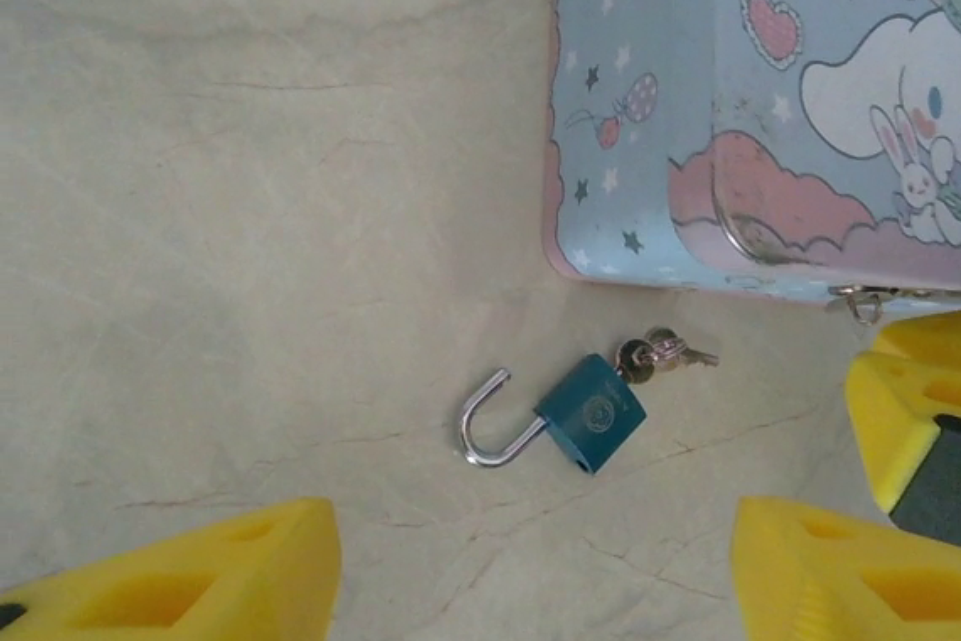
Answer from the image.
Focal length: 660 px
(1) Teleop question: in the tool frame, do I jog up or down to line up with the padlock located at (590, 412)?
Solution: You'd move down.
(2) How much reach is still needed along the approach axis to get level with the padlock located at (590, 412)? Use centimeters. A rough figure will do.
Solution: Approx. 8 centimeters.
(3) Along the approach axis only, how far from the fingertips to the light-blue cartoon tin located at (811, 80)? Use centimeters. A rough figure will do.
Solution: Looks like 8 centimeters.
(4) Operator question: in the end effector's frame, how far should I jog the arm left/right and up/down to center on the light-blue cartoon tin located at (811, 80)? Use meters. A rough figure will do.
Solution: It's 0.06 meters right and 0.05 meters up.
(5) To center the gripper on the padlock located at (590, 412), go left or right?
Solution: Right for the padlock located at (590, 412).
